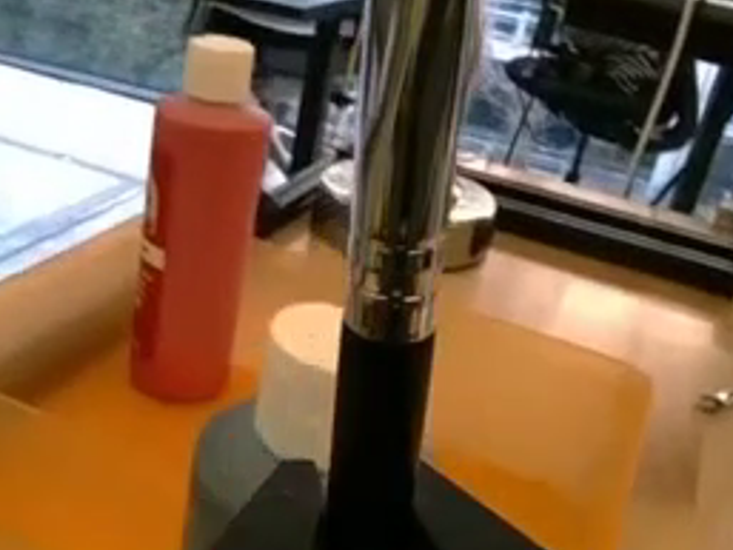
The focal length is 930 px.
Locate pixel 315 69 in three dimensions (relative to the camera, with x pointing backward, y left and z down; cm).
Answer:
(-229.6, 13.3, -49.9)

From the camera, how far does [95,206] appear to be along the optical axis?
284.4 centimetres

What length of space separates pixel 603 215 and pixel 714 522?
37.4 cm

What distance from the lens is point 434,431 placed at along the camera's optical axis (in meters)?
0.446

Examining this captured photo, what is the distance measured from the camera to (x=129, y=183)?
10.034 ft

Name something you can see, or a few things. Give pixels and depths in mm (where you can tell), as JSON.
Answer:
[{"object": "red-bodied squeeze bottle", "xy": [198, 246], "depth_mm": 398}, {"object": "thin paintbrush", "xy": [409, 78]}, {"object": "grey bottle", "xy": [306, 374], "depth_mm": 164}]

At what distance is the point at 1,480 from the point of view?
1.029 ft

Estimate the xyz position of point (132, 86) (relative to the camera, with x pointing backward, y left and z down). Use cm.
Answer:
(-371.0, 95.3, -76.0)

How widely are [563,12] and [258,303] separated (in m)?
0.839

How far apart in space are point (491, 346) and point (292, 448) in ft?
0.862

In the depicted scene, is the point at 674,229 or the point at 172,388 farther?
the point at 674,229

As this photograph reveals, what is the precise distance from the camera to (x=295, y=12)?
6.382 feet

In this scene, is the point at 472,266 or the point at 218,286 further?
the point at 472,266

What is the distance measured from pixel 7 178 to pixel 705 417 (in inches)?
108.47

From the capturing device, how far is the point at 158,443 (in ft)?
1.301

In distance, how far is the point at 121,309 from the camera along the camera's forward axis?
461 mm

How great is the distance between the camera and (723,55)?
1.104m

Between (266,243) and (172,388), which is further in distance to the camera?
(266,243)
